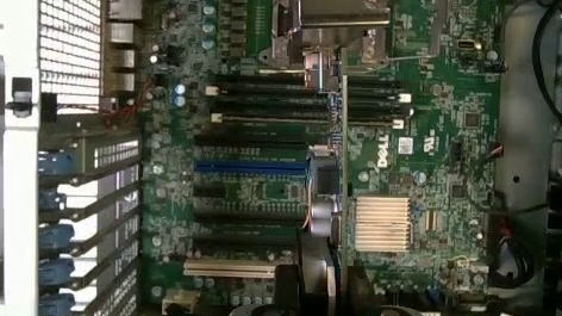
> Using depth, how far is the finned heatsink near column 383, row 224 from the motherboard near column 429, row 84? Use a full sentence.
Between the finned heatsink and the motherboard, the distance is 117 millimetres.
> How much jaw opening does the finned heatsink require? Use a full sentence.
To fit around the finned heatsink, the fingers should spread 44 millimetres.
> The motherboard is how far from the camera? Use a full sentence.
The range from the camera to the motherboard is 370 millimetres.
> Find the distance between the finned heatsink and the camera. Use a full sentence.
The finned heatsink appears at a camera distance of 372 millimetres.
